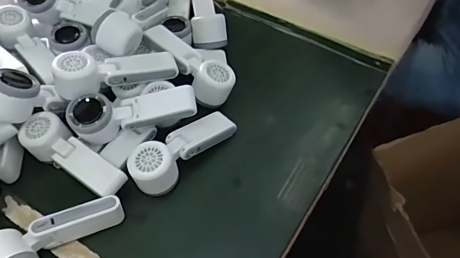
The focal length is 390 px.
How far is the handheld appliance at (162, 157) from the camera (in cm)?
52.9
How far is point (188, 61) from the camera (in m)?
0.575
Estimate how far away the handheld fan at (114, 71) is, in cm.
55.0
